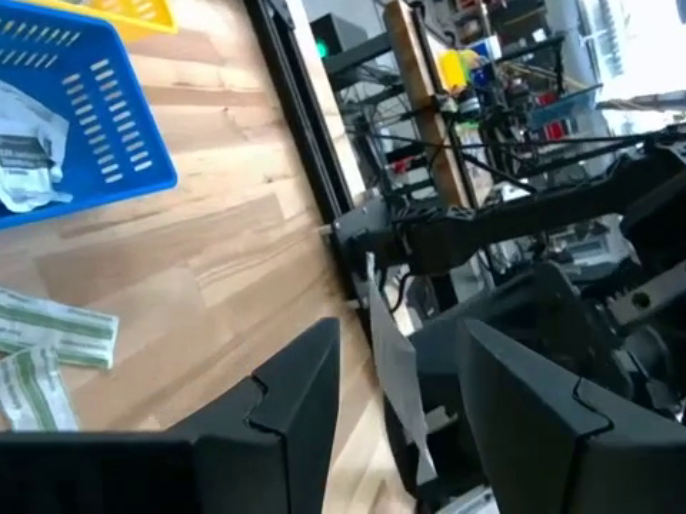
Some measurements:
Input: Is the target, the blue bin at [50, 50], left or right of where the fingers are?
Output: left
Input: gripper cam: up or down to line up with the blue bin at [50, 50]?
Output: up
